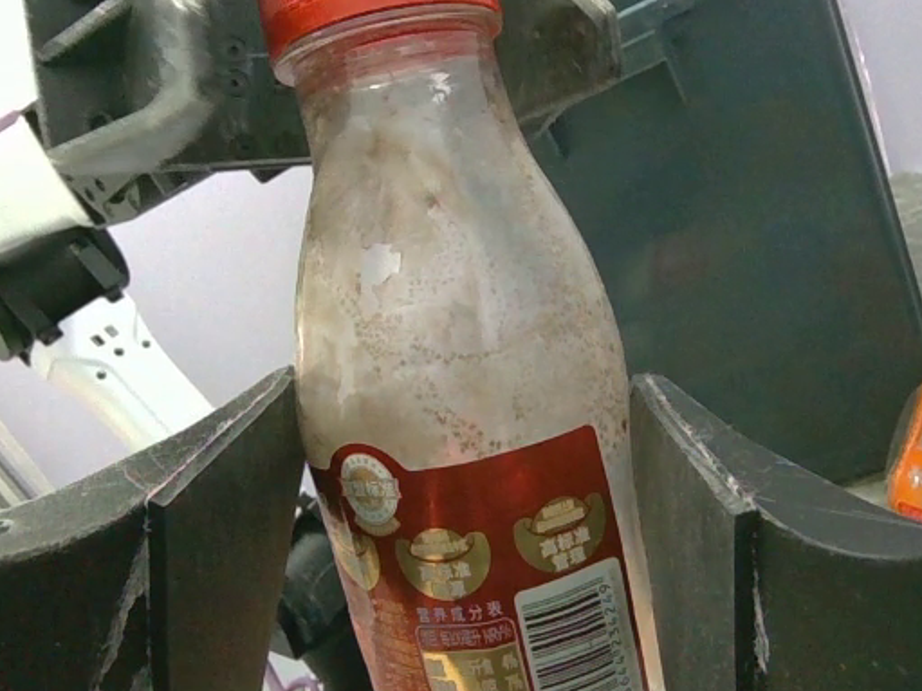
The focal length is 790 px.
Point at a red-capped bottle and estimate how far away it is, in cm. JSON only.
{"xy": [459, 278], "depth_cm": 11.9}
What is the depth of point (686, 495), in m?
0.102
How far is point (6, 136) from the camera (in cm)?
38.1
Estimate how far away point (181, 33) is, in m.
0.112
